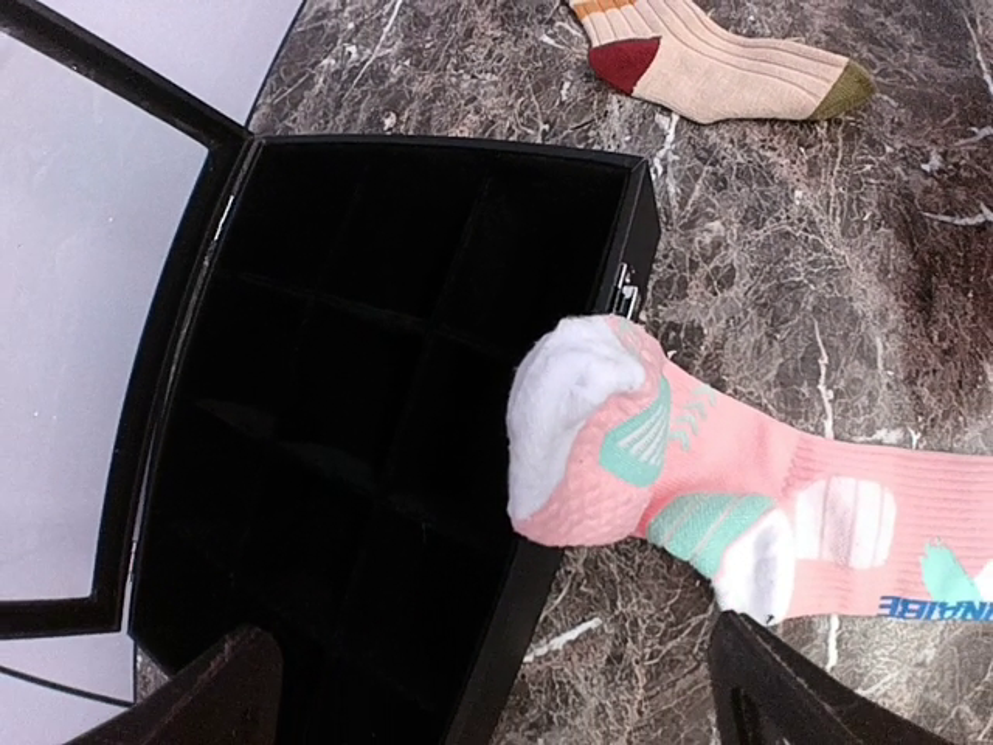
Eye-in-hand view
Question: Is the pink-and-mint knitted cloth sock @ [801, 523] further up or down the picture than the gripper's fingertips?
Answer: Up

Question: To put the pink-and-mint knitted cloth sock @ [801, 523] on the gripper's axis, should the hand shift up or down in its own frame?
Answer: down

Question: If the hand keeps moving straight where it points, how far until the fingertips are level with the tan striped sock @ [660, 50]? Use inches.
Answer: 10.7

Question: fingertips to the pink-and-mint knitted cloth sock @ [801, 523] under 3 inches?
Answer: No

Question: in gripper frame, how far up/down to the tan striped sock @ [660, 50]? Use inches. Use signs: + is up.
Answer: 6.2

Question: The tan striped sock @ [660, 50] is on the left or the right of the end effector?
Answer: right

